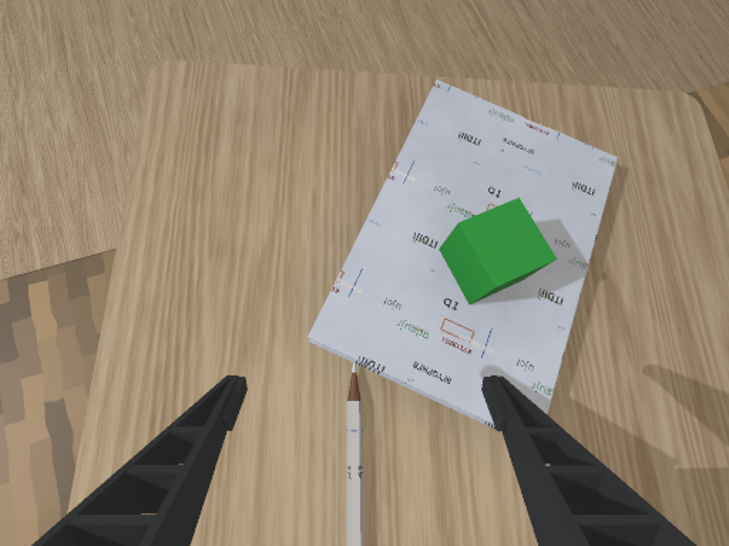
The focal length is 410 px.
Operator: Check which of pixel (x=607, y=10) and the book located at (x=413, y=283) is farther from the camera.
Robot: Pixel (x=607, y=10)
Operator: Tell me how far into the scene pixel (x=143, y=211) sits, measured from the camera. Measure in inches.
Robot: 9.7 inches
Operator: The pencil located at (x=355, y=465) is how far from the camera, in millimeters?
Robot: 208 millimeters
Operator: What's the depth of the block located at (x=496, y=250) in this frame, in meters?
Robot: 0.200 meters
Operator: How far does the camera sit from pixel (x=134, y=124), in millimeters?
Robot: 1098 millimeters
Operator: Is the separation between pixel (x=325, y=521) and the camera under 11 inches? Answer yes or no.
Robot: Yes
